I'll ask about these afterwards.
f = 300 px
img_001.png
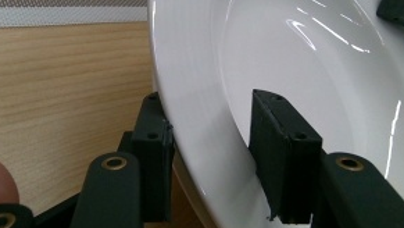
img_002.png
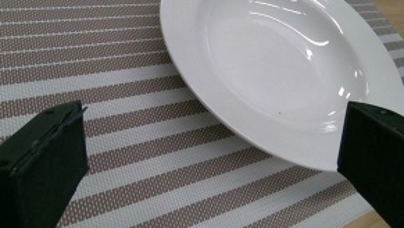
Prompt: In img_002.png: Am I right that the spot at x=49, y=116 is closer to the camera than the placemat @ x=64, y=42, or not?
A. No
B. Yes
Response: B.

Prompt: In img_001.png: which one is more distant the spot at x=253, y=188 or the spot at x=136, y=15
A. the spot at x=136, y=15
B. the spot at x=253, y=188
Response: A.

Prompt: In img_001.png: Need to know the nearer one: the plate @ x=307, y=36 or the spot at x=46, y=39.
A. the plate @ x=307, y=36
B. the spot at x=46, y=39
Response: B.

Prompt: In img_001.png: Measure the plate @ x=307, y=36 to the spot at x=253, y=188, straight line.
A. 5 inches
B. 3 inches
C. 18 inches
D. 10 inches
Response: A.

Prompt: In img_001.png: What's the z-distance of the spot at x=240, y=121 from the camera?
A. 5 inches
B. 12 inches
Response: A.

